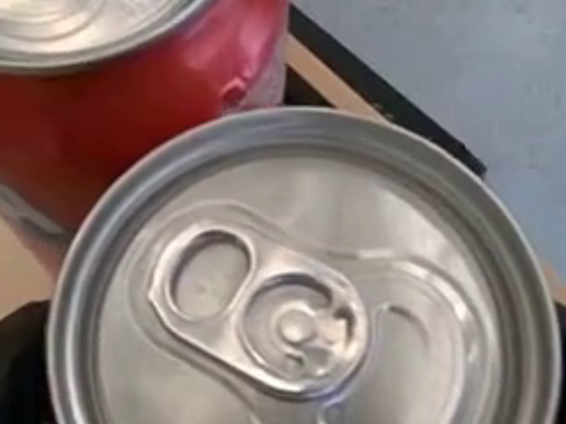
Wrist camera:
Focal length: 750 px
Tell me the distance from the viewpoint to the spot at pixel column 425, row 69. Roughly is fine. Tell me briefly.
The spot at pixel column 425, row 69 has a depth from the camera of 47 in.
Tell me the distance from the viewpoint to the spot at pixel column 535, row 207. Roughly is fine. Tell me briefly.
The spot at pixel column 535, row 207 has a depth from the camera of 43 in.
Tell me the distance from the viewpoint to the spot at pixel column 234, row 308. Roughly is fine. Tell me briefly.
The spot at pixel column 234, row 308 has a depth from the camera of 3 in.
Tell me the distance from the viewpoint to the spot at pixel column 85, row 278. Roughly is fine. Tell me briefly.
The spot at pixel column 85, row 278 has a depth from the camera of 3 in.
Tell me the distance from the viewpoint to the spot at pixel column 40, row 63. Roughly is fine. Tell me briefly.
The spot at pixel column 40, row 63 has a depth from the camera of 4 in.
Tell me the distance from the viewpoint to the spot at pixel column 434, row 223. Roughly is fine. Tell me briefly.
The spot at pixel column 434, row 223 has a depth from the camera of 3 in.
